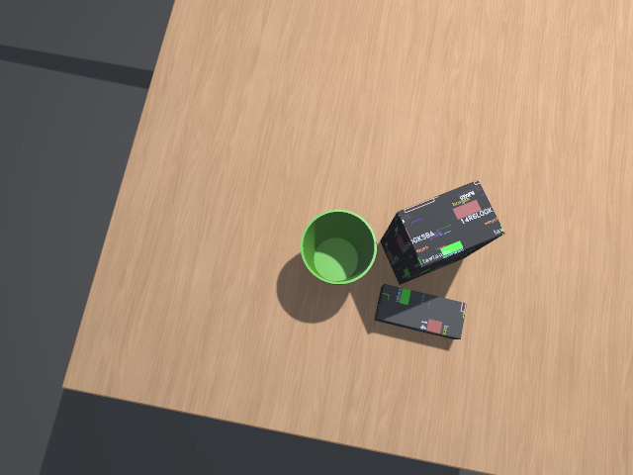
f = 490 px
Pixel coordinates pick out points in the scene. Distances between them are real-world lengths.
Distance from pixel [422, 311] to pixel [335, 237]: 0.15 meters
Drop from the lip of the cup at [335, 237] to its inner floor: 0.09 meters
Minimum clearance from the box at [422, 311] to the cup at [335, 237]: 0.03 meters
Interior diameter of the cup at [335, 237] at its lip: 0.09 meters
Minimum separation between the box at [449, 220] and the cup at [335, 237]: 0.02 meters
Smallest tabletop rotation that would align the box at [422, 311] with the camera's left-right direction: 14°
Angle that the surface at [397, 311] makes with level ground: 0°
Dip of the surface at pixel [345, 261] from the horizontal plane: 0°
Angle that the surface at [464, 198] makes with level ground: 0°
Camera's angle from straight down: 13°
